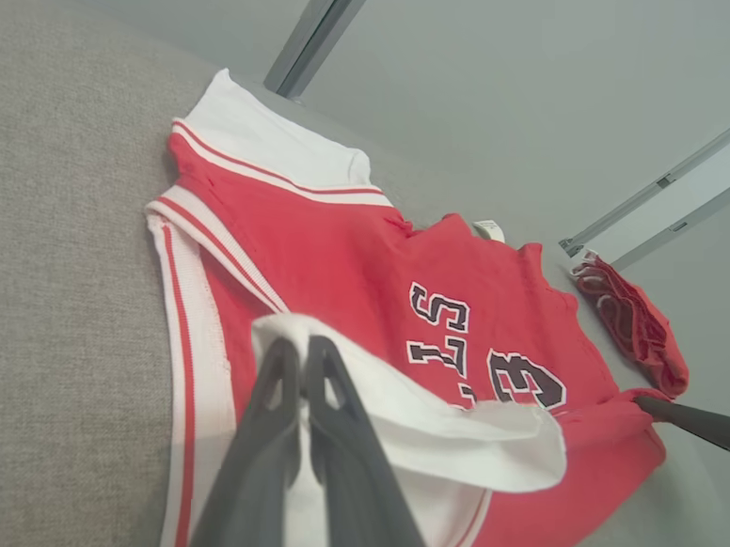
To fit around the red cloth seen at x=639, y=327, the fingers should spread 5.3cm.
From where the picture was taken, the red cloth seen at x=639, y=327 is about 48.5cm away.
Relative to the camera, the garment seen at x=284, y=238 sits at a depth of 23.8cm.
The overall length of the red cloth seen at x=639, y=327 works out to 17.4cm.
